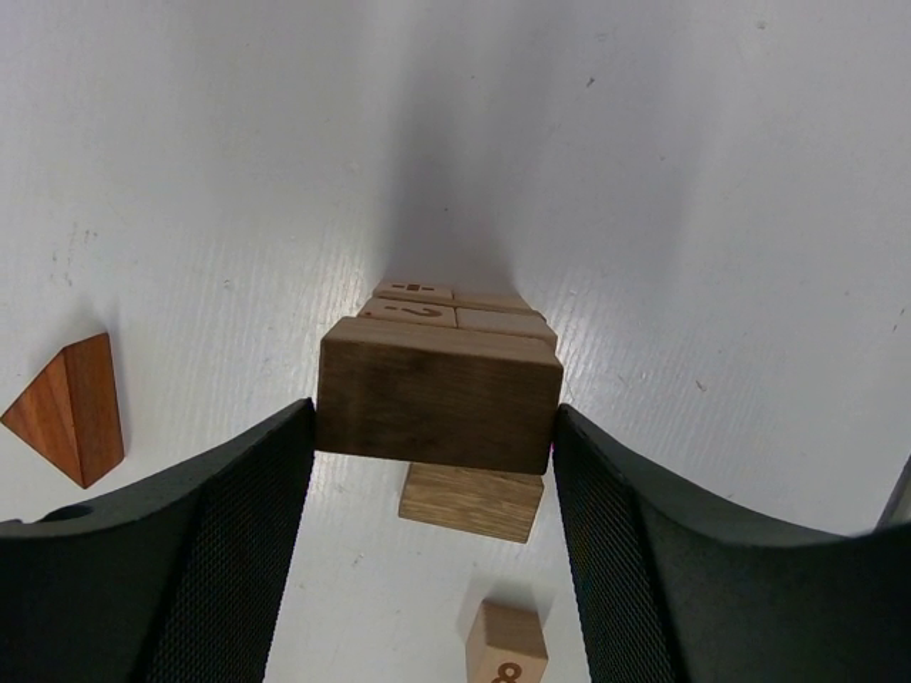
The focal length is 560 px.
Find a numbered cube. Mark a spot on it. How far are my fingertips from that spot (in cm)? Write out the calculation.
Where the fingertips would meet: at (431, 411), depth: about 14.9 cm
Numbered cube: at (504, 650), depth: about 24.5 cm
Ahead = object depth - fingertip depth = 24.5 - 14.9 = 9.6 cm
Right of the fingertips: about 2.9 cm
Down from the fingertips: about 11.8 cm
Straight-line distance = sqrt(ahead^2 + right^2 + down^2) = sqrt(9.6^2 + 2.9^2 + 11.8^2) = 15.5 cm
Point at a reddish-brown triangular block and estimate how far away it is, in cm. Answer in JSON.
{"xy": [64, 416], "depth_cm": 21.4}
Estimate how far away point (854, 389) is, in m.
0.249
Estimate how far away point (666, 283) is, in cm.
23.6
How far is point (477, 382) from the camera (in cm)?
13.5
